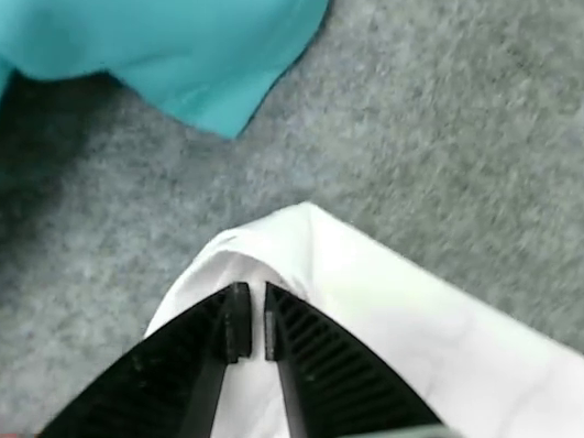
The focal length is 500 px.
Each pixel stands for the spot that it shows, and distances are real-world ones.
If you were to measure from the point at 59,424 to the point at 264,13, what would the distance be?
0.077 metres

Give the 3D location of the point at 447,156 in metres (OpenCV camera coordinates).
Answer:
(0.039, -0.015, 0.127)

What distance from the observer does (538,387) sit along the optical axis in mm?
135

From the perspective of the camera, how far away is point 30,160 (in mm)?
111

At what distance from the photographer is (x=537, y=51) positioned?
127 millimetres

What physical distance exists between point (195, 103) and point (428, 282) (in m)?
0.072

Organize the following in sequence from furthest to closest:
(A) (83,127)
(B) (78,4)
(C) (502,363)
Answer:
(C) (502,363) > (A) (83,127) > (B) (78,4)

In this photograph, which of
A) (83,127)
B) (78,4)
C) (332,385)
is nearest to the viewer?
(78,4)

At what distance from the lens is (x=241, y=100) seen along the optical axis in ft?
0.362

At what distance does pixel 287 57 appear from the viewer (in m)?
0.110

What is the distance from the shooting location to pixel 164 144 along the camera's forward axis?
11.5cm

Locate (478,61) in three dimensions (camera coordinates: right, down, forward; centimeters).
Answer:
(4.6, -3.9, 12.5)

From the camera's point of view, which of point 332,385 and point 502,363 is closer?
point 332,385

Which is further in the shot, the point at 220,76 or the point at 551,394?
the point at 551,394

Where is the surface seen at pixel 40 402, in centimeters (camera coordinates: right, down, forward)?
(-6.1, 4.4, 11.8)

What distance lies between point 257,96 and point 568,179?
3.28 inches

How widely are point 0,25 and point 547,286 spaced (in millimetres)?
135

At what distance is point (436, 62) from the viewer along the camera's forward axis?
0.404 feet

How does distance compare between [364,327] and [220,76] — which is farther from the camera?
[364,327]

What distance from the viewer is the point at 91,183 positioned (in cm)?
11.4

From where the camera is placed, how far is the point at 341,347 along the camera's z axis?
3.98 inches

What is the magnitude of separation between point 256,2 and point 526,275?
97 millimetres
